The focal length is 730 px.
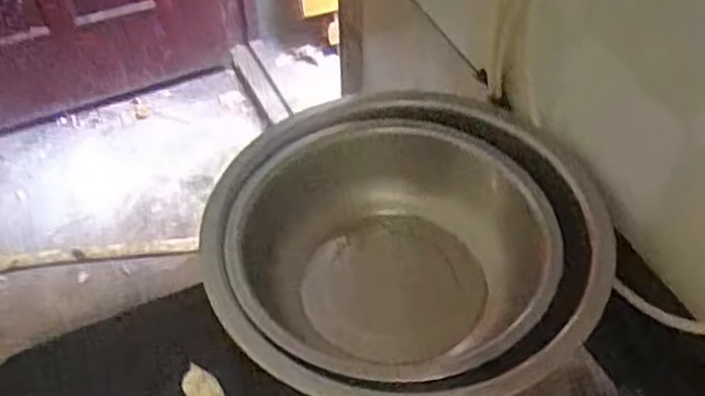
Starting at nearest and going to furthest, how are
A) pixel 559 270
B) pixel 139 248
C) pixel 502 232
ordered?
pixel 559 270
pixel 502 232
pixel 139 248

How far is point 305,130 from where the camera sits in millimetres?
718

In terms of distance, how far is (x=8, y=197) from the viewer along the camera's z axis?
170.8 cm

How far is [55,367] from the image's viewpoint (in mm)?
628

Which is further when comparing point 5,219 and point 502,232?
point 5,219

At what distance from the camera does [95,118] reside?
188.6 centimetres

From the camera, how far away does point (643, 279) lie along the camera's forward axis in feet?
1.957

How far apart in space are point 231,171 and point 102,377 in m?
0.222

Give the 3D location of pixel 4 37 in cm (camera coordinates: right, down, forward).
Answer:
(-75.1, -34.4, 165.9)

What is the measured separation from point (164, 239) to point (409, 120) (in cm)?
101.9

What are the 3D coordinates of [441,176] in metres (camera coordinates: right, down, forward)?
(0.088, -0.021, 0.713)

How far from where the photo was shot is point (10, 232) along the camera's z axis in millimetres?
1702

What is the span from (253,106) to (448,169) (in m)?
1.309

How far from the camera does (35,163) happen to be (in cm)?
178.2

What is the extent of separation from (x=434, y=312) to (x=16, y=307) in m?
1.147

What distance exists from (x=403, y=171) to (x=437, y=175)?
3.4 cm

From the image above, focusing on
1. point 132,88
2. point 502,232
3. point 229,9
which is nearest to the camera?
point 502,232

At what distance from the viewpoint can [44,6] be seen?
1.544 m

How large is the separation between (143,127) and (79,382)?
1347 mm

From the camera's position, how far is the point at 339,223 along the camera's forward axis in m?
0.730

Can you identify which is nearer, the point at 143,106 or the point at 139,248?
the point at 139,248

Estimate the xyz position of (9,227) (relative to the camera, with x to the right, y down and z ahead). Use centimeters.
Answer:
(-77.3, 7.0, 170.1)

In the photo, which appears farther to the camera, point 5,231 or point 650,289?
point 5,231
